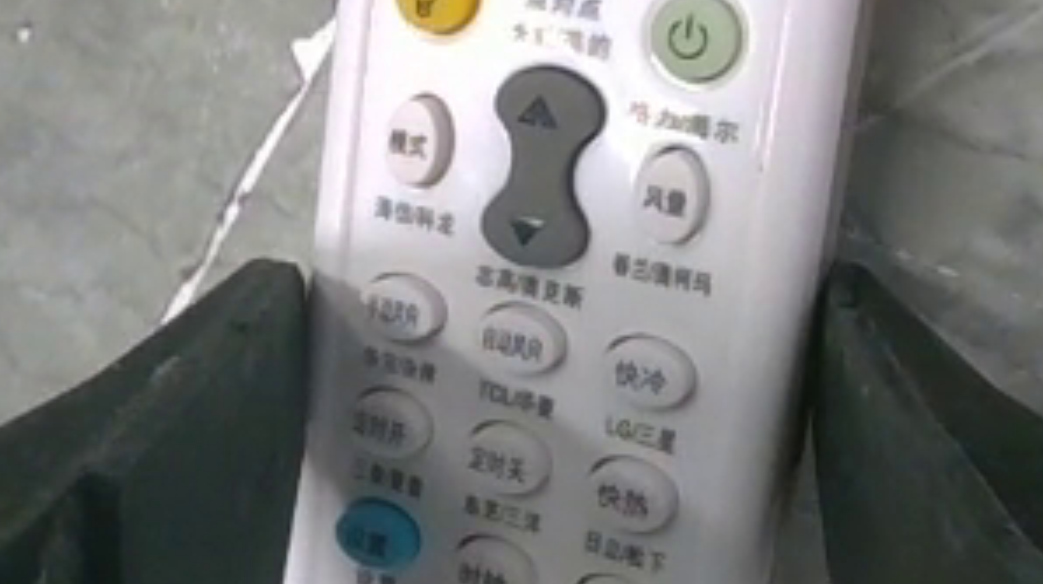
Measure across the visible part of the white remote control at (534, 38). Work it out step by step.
Actual size ≈ 4.8 cm
Edges: (340, 14), (854, 78)
Size in pixels = √((854 - 340)² + (78 - 14)²) = 518 px
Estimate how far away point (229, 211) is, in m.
0.173
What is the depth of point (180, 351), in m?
0.116
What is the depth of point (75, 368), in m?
0.181
